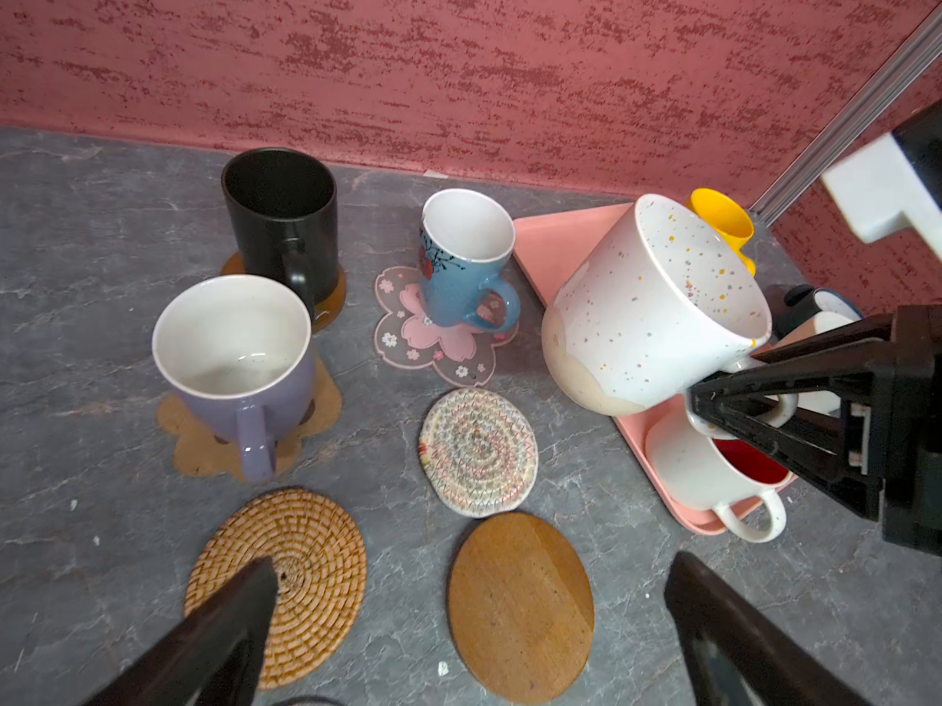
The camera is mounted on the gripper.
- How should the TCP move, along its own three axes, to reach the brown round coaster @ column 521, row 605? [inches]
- 1.5 in to the right, then 7.4 in down, then 4.5 in forward
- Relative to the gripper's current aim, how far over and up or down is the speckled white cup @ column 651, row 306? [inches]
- 3.3 in to the right, then 0.9 in up
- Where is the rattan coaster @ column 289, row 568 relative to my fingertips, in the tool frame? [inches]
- 4.7 in to the left, then 6.0 in down, then 4.5 in forward
